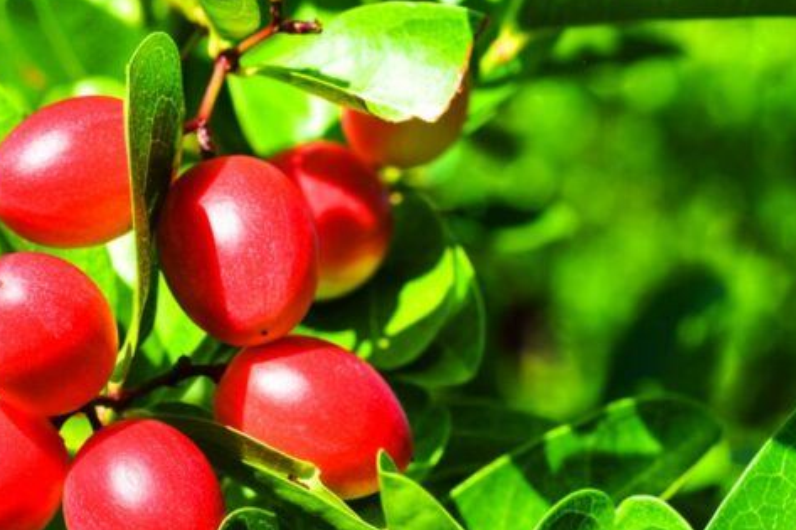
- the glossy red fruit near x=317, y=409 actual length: 0.02 m
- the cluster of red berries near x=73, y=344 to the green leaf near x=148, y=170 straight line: 0.02 m
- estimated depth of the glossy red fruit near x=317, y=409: 0.23 m
